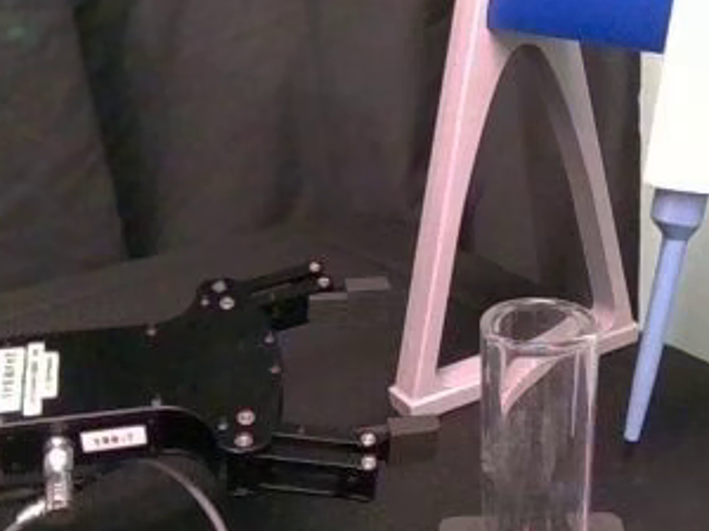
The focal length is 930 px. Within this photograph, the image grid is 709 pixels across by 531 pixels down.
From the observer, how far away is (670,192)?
32.1 cm

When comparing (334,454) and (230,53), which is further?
(230,53)

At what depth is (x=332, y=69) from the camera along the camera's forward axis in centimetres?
79.9

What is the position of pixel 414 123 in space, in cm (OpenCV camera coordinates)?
(5.5, -12.7, 83.6)

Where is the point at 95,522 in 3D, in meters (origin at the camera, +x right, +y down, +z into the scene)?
(-0.120, 0.121, 0.452)

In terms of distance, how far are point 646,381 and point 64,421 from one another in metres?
0.21

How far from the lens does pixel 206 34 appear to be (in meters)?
0.75

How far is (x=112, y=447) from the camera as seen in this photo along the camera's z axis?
1.076 feet

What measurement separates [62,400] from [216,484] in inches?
6.19

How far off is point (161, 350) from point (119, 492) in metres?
0.16

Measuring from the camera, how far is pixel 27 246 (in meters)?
0.74

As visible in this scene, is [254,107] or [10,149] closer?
[10,149]

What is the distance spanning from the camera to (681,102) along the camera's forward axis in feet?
1.02

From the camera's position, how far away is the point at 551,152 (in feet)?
2.95

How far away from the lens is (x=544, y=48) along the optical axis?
48.1 centimetres

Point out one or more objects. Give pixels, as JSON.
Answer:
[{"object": "tube", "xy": [537, 444]}]

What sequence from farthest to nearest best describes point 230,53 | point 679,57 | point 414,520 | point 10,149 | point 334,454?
point 230,53 → point 10,149 → point 414,520 → point 334,454 → point 679,57

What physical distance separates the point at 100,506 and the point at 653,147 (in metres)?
0.31
